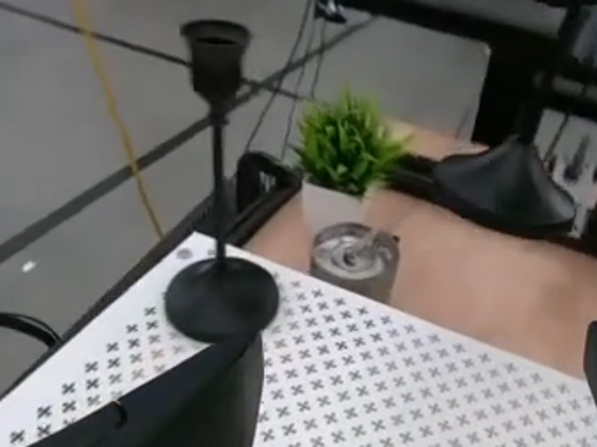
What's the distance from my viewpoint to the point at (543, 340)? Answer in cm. 52.4
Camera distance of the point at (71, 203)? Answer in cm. 209.3
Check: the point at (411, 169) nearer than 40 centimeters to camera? No
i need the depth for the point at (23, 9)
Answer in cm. 353.9
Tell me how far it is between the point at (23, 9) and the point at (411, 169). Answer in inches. 137.2
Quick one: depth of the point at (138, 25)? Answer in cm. 348.3
